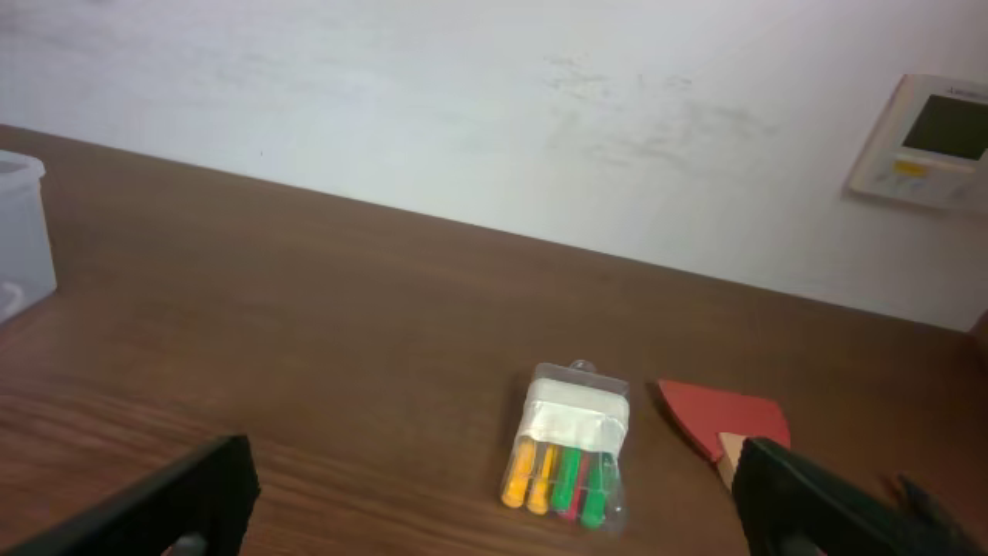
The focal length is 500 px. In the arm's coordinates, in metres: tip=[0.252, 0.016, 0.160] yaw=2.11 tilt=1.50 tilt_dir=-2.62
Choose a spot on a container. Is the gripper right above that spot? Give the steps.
Container: at (25, 252)
Going straight down, the gripper lands: below the image
Gap right in the image ≈ -0.303 m
Gap up in the image ≈ 0.238 m
Image right, in the arm's axes = (cos(yaw), sin(yaw)) = (cos(2.11), sin(2.11)) = (-0.513, 0.858)
Image up, in the arm's axes = (-sin(yaw), cos(yaw)) = (-0.858, -0.513)
Move = gap right × image right + gap up × image up = -0.303 × (-0.513, 0.858) + 0.238 × (-0.858, -0.513) = (-0.049, -0.382) m
Goal = tip + move = (0.252, 0.016) + (-0.049, -0.382) = (0.203, -0.366) m
Distance to move = √((-0.049)² + (-0.382)²) = 0.385 m
Lined up (within 0.02 m)? 0.385 ≥ 0.02, so no
